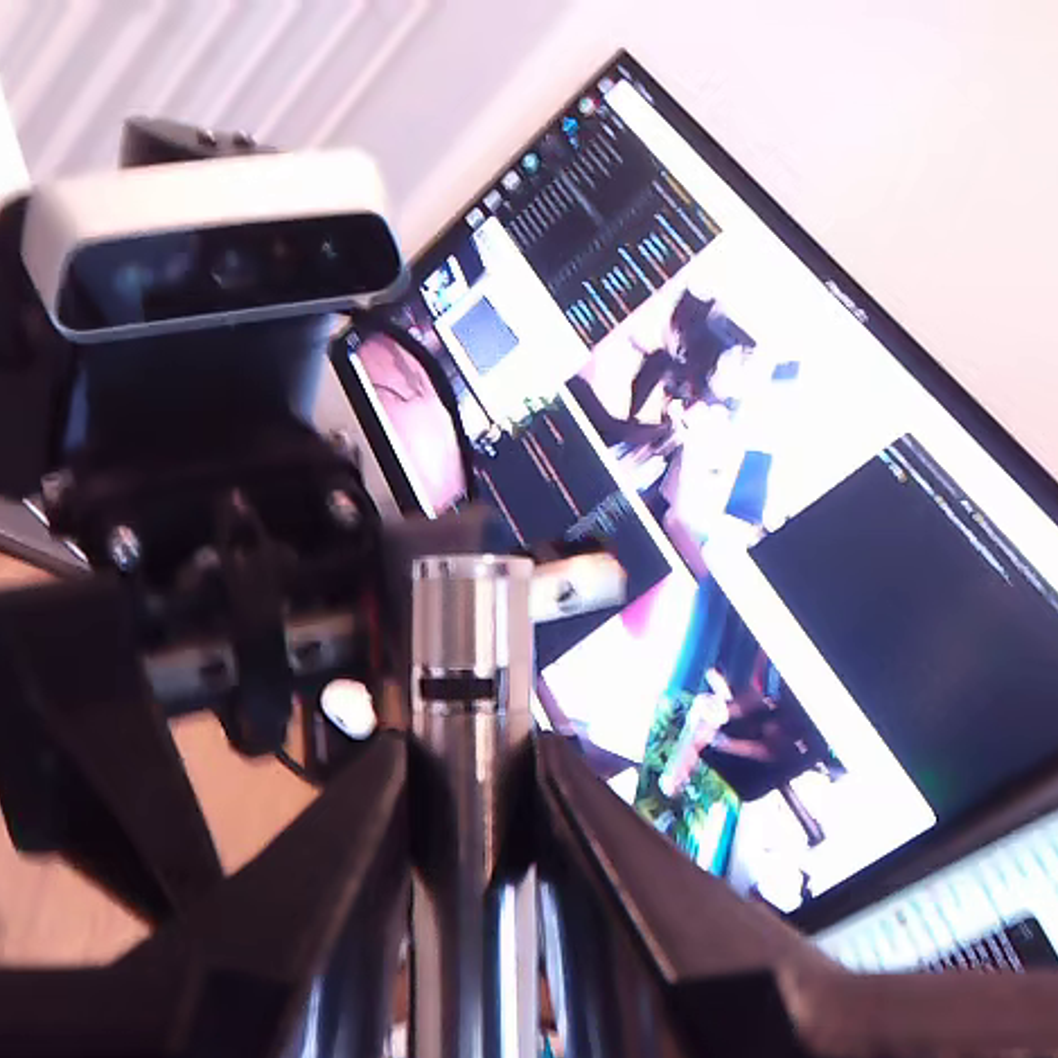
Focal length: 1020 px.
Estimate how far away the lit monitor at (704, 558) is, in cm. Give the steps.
True span ≈ 34.1 cm
Endpoints: (546, 716), (918, 345)
Span in the image = √((918 - 546)² + (716 - 345)²) = 525 px
Distance = focal length · true span / span in the image = 1020 · 34.1 / 525 = 66.3 cm
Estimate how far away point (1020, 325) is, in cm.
67.5
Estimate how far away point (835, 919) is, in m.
0.563
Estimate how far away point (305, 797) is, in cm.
74.4
